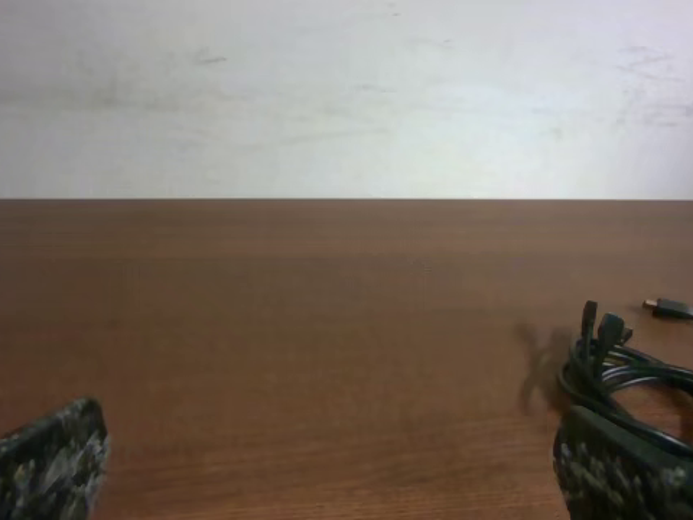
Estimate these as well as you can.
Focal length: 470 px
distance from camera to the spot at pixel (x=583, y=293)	0.468 m.
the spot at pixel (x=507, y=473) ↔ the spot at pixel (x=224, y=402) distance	0.187 m.
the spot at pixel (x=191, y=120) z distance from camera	0.560 m.
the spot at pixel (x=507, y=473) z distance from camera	0.284 m.
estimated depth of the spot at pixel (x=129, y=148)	0.566 m.
